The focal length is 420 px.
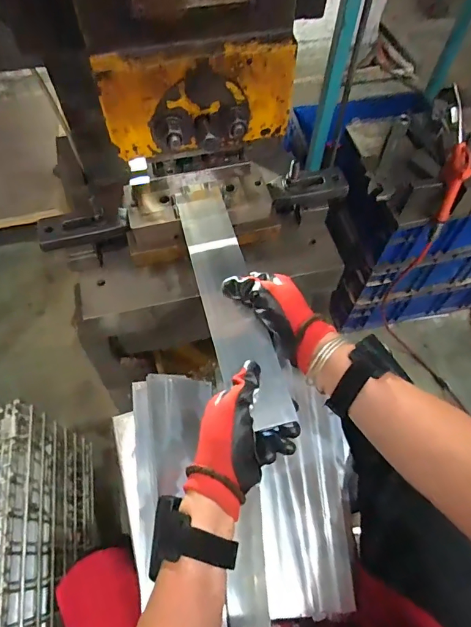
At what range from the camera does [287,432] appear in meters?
0.411

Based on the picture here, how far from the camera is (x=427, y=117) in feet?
3.225

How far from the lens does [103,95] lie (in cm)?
34.8

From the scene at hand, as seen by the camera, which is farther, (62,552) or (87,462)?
(87,462)

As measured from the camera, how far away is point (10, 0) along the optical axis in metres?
0.507

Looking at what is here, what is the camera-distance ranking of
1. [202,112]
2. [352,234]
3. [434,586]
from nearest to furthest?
[202,112]
[434,586]
[352,234]

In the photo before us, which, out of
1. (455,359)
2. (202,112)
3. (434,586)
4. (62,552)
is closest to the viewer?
(202,112)

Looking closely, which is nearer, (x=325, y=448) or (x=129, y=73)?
(x=129, y=73)

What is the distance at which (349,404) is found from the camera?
0.410 meters

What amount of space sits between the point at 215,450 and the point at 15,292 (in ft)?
3.742

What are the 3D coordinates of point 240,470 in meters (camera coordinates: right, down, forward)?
(0.004, 0.139, 0.376)

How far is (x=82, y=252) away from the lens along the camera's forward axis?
0.562 metres

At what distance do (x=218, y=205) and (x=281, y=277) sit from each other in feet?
0.494

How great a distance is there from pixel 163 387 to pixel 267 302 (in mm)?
253

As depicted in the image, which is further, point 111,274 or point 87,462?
point 87,462

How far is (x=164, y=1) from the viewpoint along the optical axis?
0.307m

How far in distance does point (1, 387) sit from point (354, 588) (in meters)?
1.101

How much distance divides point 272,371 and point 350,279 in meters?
0.774

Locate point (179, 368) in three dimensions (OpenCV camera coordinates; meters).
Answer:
(-0.142, 0.140, 1.071)

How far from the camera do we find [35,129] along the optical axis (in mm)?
1236

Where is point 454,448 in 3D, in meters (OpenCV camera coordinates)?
(0.176, 0.109, 0.341)

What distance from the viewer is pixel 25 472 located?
0.693 m

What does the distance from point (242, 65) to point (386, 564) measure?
21.10 inches
